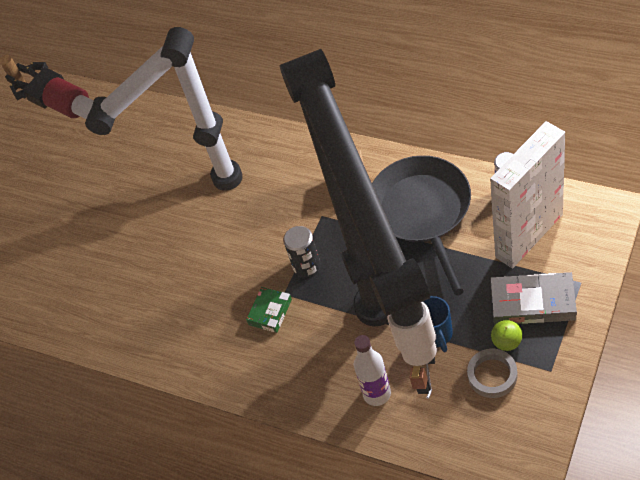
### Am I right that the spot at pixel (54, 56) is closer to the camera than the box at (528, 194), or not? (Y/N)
N.

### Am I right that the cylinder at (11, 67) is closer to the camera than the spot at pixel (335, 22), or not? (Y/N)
Y.

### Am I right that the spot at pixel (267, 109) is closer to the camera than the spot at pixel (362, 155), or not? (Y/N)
N.

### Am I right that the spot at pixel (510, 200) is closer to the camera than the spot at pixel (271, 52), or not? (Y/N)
Y.

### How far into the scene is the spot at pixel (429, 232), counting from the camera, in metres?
Around 2.54 m.

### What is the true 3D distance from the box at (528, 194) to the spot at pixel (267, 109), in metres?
Around 1.85 m.

